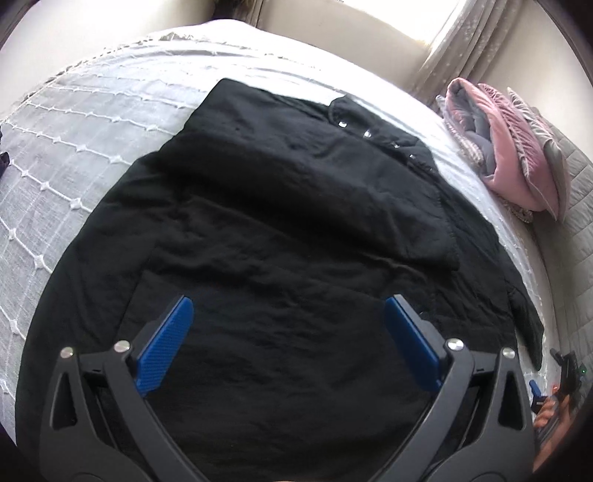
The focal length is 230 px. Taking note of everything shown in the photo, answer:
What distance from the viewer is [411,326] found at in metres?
0.077

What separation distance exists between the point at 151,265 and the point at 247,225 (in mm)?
78

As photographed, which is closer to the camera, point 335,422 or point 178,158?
point 335,422

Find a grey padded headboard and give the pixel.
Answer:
(577, 192)

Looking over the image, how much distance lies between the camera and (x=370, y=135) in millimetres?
362

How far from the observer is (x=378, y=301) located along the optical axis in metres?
0.184

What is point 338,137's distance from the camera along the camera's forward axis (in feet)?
0.917

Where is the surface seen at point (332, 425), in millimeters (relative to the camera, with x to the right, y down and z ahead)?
(30, 127, 112)

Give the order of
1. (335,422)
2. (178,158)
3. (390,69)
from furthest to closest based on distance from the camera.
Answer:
(390,69)
(178,158)
(335,422)

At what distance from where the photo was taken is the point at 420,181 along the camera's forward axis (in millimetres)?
313

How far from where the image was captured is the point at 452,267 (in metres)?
0.233

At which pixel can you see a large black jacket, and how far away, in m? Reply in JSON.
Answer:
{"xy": [289, 230], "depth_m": 0.186}

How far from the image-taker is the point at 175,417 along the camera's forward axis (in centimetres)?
9.0

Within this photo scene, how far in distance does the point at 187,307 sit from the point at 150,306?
4.1 centimetres

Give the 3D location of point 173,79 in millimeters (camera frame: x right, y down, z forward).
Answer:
(-235, -322, 345)

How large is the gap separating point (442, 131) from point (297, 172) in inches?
38.98

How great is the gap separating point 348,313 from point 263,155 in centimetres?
14.8

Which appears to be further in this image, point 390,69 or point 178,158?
point 390,69

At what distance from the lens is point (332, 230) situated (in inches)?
7.79

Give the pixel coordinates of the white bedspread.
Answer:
(74, 140)
